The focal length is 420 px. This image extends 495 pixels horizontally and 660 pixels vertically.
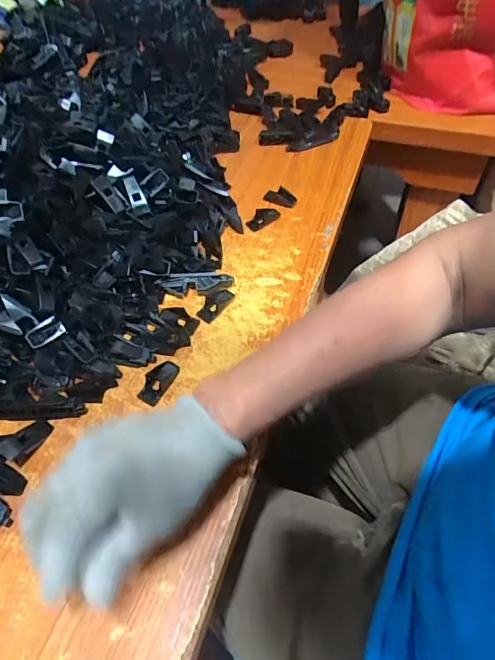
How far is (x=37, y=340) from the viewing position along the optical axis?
1.256 ft

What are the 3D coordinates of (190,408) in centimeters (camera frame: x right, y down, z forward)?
(-3.7, 4.9, 27.6)

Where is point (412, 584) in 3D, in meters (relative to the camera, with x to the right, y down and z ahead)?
(0.128, 0.196, 0.339)

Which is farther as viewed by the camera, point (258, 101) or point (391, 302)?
point (258, 101)

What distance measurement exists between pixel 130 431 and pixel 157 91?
0.591 meters

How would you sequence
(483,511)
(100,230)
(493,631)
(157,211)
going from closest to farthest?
1. (493,631)
2. (483,511)
3. (100,230)
4. (157,211)

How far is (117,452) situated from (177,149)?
41.4 cm

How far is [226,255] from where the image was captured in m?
0.471

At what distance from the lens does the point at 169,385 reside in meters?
0.381

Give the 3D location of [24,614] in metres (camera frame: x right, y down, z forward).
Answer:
(-0.146, 0.185, 0.291)

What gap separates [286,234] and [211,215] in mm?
90

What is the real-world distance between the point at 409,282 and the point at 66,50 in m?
0.785

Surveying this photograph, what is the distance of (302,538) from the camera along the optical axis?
40.4 cm

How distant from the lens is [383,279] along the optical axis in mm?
321

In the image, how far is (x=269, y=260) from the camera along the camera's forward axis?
466mm

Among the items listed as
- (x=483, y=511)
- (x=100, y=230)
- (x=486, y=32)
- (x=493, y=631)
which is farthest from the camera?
(x=486, y=32)

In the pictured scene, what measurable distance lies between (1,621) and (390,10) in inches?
34.23

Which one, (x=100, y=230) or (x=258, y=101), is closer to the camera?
(x=100, y=230)

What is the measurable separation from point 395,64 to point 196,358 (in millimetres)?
612

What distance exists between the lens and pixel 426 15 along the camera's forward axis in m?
0.577

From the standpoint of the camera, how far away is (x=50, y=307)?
38.6cm

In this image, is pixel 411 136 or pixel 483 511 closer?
pixel 483 511

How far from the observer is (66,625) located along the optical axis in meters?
0.286
